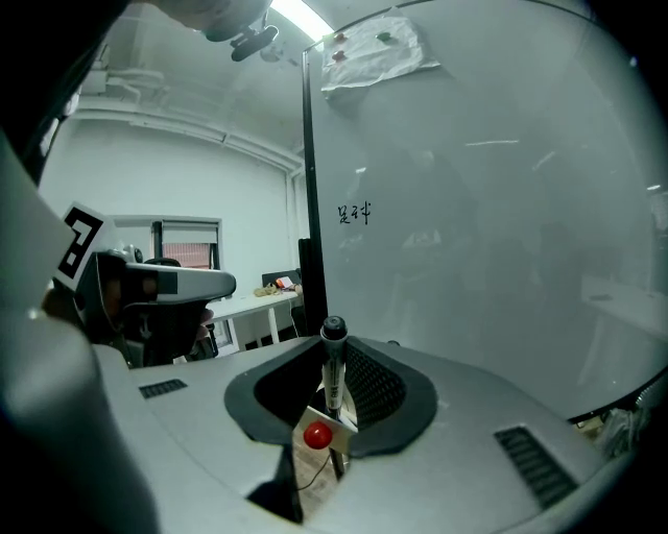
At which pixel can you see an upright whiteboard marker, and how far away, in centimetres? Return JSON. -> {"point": [332, 335], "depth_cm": 9.7}
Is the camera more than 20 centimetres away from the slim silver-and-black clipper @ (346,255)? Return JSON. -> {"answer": null}
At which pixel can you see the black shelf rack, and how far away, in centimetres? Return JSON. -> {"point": null, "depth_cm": null}
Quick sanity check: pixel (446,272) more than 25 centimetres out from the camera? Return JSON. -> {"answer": false}
